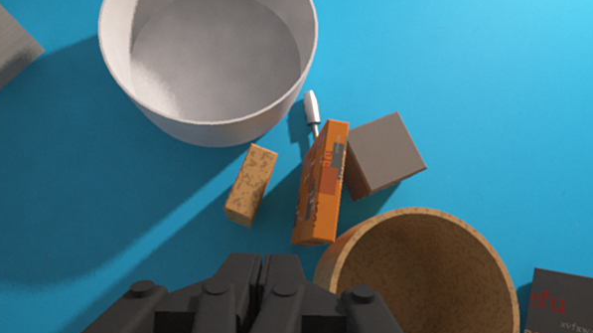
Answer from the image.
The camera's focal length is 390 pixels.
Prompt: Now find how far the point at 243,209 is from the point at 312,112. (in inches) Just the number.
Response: 3.7

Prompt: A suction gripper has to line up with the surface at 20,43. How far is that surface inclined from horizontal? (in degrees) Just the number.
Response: 90

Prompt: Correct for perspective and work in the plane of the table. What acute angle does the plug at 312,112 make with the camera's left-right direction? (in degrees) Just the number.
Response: 82

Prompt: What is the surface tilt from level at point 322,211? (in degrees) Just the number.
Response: 1

